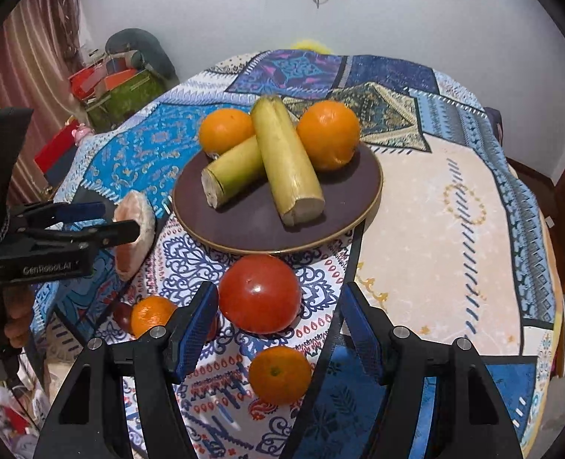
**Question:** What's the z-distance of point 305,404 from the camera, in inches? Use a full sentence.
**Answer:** In this image, the depth of point 305,404 is roughly 4.2 inches.

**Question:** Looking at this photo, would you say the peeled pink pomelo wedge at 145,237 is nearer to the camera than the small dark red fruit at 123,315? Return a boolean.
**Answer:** false

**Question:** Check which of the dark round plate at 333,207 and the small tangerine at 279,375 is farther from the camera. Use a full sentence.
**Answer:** When the dark round plate at 333,207 and the small tangerine at 279,375 are compared by camera distance, the farther is the dark round plate.

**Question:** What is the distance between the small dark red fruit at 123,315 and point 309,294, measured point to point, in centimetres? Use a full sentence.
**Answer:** The distance from the small dark red fruit at 123,315 to point 309,294 is 14.2 centimetres.

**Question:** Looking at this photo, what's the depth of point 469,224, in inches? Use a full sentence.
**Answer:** The depth of point 469,224 is 6.4 inches.

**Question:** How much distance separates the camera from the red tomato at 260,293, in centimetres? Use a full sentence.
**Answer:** Looking through the camera, the red tomato at 260,293 is about 11.4 centimetres away.

